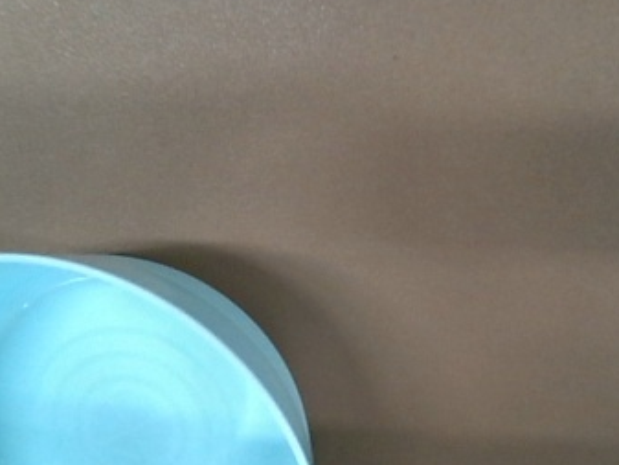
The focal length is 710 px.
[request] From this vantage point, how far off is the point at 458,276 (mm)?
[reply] about 171 millimeters
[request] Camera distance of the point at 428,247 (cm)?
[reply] about 17.1 centimeters
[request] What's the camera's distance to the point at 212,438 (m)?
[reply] about 0.187 meters
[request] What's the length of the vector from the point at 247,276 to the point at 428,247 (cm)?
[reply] about 4.6 centimeters
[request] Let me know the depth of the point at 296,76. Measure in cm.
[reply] about 16.8 centimeters
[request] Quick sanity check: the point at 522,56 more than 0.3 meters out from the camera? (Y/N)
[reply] N
